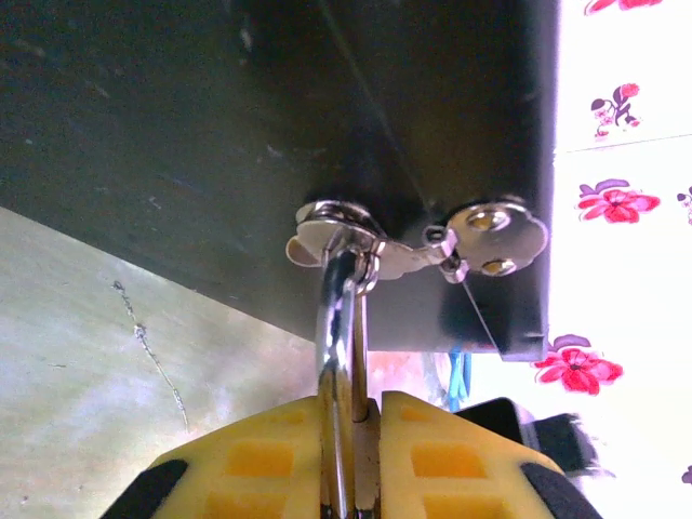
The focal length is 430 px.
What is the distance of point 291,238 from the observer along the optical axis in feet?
0.24

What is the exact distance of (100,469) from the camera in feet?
0.28

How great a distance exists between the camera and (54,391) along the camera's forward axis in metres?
0.08

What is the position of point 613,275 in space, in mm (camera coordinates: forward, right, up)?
(643, 408, -24)

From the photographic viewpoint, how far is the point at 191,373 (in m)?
0.11

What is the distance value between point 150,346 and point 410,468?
0.220 feet

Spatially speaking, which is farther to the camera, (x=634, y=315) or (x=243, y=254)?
(x=634, y=315)

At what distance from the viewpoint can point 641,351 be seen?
23.16 inches

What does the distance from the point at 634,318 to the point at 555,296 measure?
10.7 cm

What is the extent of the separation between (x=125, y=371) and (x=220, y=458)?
40mm

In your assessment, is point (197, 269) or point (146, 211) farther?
point (197, 269)

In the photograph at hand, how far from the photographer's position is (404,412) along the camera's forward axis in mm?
80

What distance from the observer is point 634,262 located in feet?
2.10

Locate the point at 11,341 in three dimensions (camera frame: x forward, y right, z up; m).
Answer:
(0.072, -0.058, -0.014)

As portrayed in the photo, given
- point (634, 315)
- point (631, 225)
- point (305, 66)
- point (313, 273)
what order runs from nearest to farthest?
point (305, 66), point (313, 273), point (634, 315), point (631, 225)

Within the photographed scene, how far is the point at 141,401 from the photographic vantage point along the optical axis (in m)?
0.10

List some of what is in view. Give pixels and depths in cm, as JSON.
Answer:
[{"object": "padlock", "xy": [337, 324], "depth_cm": 6.2}, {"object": "hasp", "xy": [487, 236], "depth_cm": 6.4}]

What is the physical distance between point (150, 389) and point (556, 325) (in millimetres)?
662
